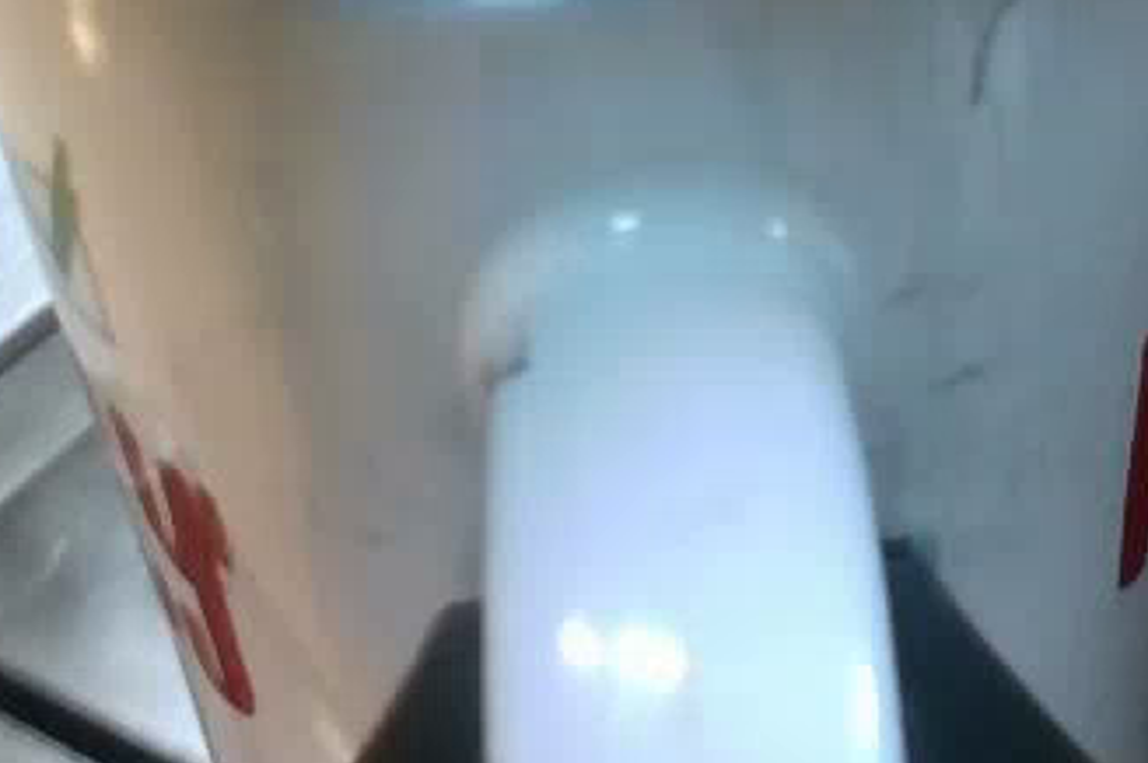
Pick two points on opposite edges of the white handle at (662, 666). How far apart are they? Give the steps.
Physical span ≈ 1.6 cm
Edge pixels: (484, 666), (890, 666)
Apparent span = 890 − 484 = 406 px
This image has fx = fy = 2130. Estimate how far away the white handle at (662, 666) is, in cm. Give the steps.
Distance from the camera = focal length × physical span ÷ apparent span = 2130 × 1.6 ÷ 406 = 8.4 cm
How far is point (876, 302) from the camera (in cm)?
11.1
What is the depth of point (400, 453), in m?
0.114
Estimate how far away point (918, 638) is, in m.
0.091
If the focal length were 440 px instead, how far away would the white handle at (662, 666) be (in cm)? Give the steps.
Distance from the camera = focal length × physical span ÷ apparent span = 440 × 1.6 ÷ 406 = 1.7 cm
